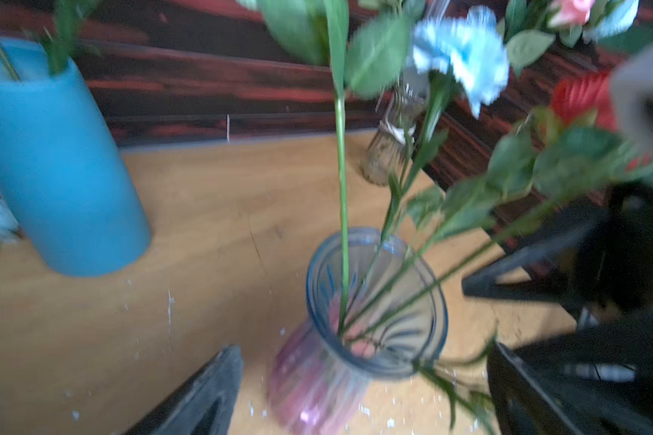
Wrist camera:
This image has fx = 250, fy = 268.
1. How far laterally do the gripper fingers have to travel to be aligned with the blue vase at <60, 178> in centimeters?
left 25.5 cm
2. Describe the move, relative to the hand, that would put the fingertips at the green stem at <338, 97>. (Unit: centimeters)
left 1.2 cm, up 7.7 cm, forward 10.1 cm
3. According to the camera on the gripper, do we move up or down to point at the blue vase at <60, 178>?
up
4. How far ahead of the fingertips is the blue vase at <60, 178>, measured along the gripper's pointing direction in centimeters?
about 14.3 cm
